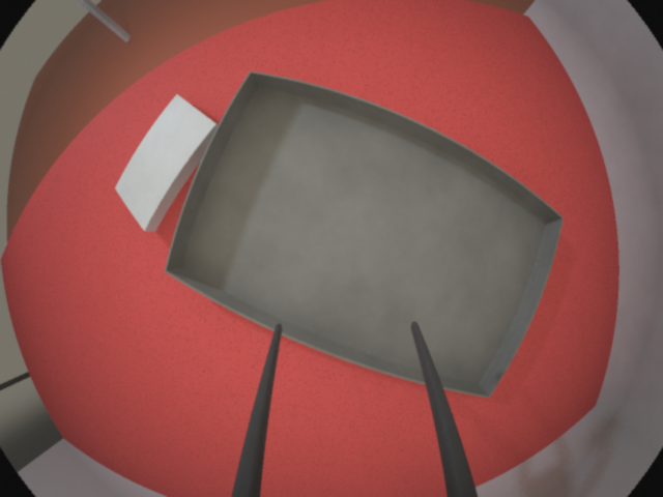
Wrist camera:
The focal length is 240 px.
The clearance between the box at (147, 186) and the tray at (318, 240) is 10 mm.
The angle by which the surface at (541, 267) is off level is 90°.
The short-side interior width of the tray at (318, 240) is 216 mm.
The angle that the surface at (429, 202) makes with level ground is 0°.
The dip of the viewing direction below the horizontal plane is 87°.
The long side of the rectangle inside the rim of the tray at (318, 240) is 370 mm.
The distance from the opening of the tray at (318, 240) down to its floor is 27 mm.
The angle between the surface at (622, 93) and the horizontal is 90°.
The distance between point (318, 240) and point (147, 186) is 203 mm.
